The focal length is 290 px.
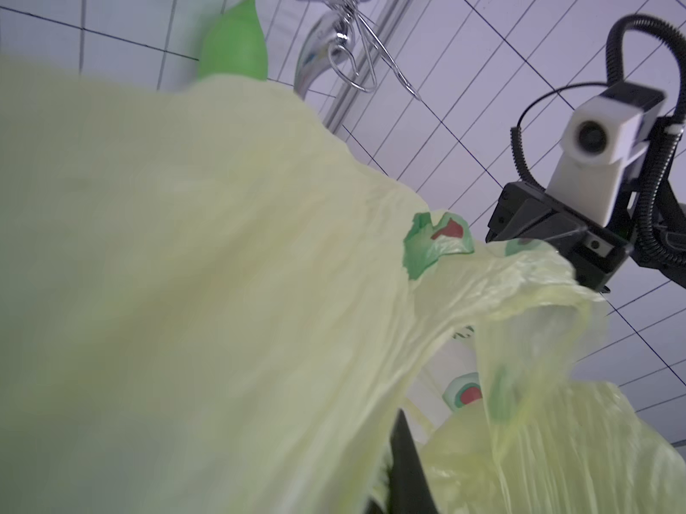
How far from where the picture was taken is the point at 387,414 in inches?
3.31

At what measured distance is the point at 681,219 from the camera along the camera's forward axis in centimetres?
19.6

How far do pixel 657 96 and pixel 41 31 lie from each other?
519 mm

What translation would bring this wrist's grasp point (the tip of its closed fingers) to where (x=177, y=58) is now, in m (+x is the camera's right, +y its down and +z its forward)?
(-0.225, -0.294, 0.317)

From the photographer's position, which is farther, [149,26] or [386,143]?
[386,143]

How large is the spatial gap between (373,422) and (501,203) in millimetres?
216

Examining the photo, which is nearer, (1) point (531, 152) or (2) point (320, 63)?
(2) point (320, 63)

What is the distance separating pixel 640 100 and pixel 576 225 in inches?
3.01

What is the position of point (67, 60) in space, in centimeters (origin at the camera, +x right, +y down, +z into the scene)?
(-28.7, -19.5, 35.0)

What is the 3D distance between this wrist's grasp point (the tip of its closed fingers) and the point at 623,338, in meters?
0.671

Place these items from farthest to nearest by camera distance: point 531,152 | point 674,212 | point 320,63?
point 531,152 → point 320,63 → point 674,212

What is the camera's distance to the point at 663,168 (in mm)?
176

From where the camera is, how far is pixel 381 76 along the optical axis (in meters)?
0.617

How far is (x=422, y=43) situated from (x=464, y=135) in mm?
189

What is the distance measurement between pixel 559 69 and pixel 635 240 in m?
0.403

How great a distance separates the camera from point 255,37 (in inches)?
14.83

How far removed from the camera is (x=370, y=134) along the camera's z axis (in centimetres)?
66.7

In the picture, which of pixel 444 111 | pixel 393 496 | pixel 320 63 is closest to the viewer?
pixel 393 496

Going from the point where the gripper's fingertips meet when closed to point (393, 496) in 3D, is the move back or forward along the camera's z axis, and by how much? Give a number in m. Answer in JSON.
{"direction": "back", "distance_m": 0.032}

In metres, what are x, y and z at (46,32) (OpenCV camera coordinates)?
(-0.284, -0.205, 0.325)

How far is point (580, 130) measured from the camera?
16.1 centimetres

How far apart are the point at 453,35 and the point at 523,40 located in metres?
0.124

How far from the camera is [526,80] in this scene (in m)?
0.475

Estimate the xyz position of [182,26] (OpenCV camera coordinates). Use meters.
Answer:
(-0.193, -0.266, 0.387)

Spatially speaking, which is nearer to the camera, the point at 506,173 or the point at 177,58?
the point at 177,58

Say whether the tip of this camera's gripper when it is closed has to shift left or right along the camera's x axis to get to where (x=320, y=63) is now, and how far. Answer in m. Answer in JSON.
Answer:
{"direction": "left", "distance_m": 0.038}

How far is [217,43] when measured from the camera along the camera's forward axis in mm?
368
